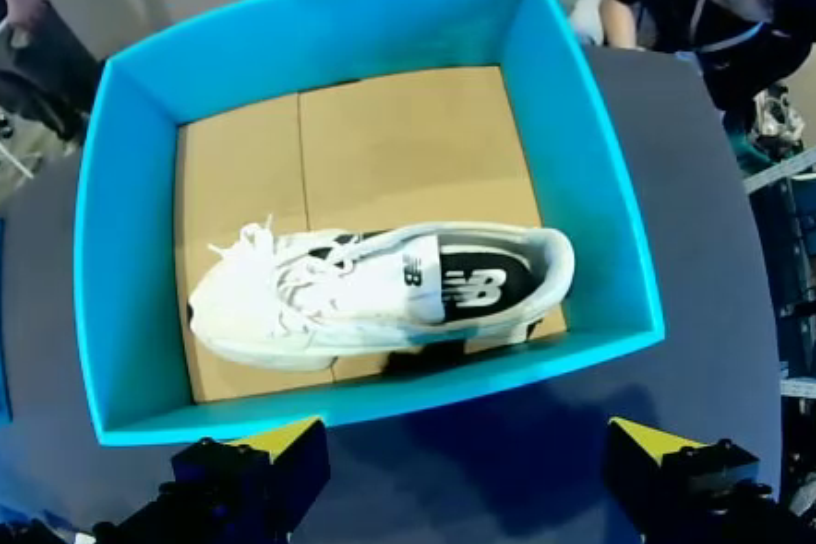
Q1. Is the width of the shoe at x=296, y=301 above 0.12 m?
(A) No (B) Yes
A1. (A)

